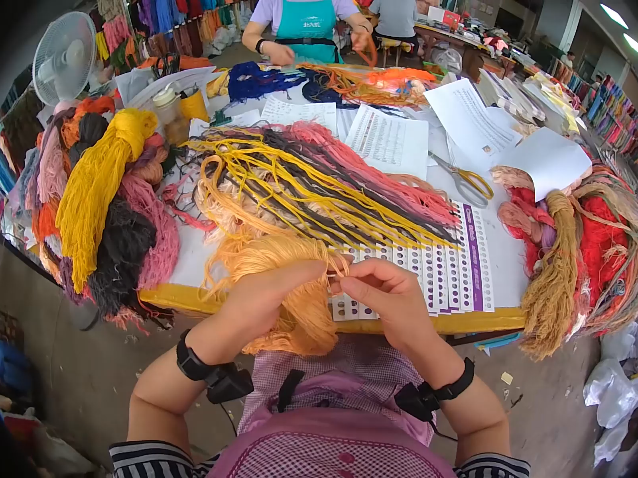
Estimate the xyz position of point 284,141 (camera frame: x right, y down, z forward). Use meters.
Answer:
(-0.078, -0.215, 0.509)

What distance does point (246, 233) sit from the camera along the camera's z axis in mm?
417

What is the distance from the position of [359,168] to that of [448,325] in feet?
1.16

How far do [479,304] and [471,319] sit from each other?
0.03m

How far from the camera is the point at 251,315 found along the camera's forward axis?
22.0 centimetres

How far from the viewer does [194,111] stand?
1.793 feet

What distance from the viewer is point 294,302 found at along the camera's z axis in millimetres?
253

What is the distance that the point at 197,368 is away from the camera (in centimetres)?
22.6

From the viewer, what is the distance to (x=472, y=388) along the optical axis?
0.739ft

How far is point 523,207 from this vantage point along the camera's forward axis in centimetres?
43.9

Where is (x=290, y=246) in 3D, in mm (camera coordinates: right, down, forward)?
(-29, 8, 250)

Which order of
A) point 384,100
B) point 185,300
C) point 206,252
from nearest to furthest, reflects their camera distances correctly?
point 185,300 < point 206,252 < point 384,100

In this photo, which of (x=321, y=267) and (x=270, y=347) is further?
(x=270, y=347)

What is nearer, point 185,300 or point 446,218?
point 185,300

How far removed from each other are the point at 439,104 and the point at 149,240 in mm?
795

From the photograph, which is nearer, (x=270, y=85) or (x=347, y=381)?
(x=347, y=381)

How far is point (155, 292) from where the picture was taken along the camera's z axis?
1.235 feet

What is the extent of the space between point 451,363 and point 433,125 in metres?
0.65

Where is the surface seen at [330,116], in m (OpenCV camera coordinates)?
(0.029, -0.337, 0.614)

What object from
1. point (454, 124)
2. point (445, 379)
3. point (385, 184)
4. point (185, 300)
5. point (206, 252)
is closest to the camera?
point (445, 379)

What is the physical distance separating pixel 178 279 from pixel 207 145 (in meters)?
0.33

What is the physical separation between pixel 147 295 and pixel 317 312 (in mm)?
339

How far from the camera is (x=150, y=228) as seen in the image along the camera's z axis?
0.41 meters
